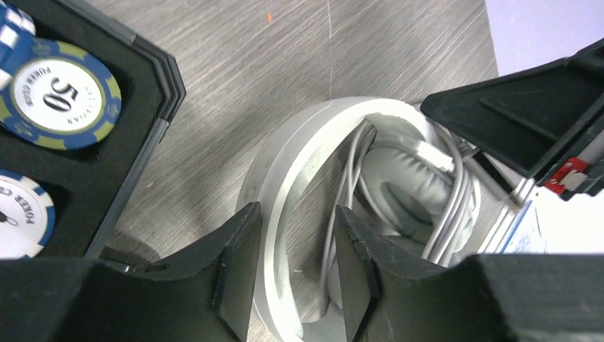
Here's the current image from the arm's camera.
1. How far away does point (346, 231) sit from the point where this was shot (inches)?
~4.2 in
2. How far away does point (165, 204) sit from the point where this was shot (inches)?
~7.4 in
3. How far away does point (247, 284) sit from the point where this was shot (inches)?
~4.4 in
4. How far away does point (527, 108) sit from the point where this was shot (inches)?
~6.7 in
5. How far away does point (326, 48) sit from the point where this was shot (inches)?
~9.5 in
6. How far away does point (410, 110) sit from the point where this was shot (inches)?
~7.7 in
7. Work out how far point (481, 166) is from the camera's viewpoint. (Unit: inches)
~7.8 in
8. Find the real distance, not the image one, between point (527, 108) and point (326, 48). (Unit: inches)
~5.6 in
